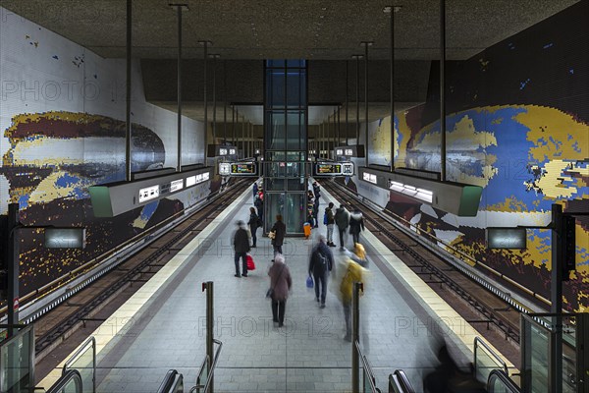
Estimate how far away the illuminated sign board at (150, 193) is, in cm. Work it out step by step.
Edges: (138, 196), (159, 190)
Physical size: about 23.8 cm
Apparent size = sqrt((159 - 138)^2 + (196 - 190)^2) = 22 px
Focal length: about 460 px
Depth = focal length * physical size / apparent size = 460 * 23.8 / 22 = 497.6 cm
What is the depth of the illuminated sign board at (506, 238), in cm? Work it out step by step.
Edges: (486, 238), (526, 238)
Physical size: about 39.5 cm
Apparent size = 526 - 486 = 40 px
Depth = focal length * physical size / apparent size = 460 * 39.5 / 40 = 454.2 cm
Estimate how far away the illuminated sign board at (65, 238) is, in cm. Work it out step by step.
Edges: (44, 237), (85, 237)
Physical size: about 38.5 cm
Apparent size = 85 - 44 = 41 px
Depth = focal length * physical size / apparent size = 460 * 38.5 / 41 = 432.0 cm
